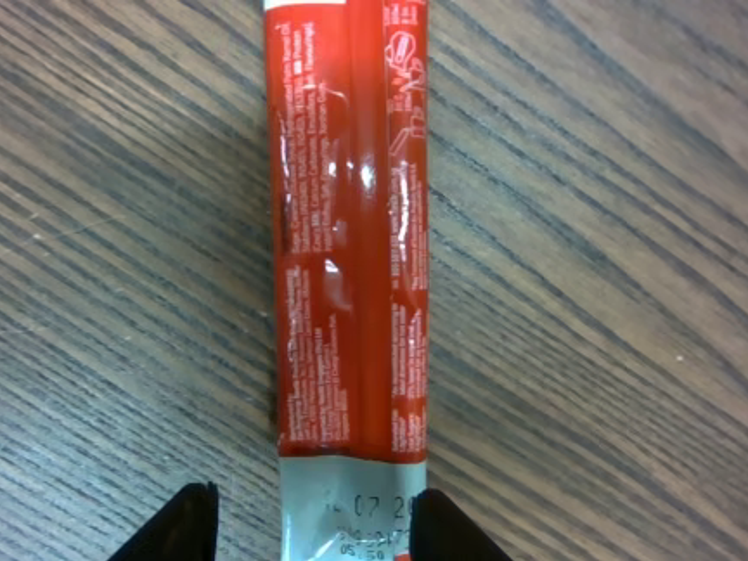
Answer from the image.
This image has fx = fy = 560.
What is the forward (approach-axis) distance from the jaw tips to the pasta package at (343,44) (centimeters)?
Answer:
Approx. 3.7 centimeters.
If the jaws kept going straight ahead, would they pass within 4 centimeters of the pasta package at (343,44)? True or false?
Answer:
False.
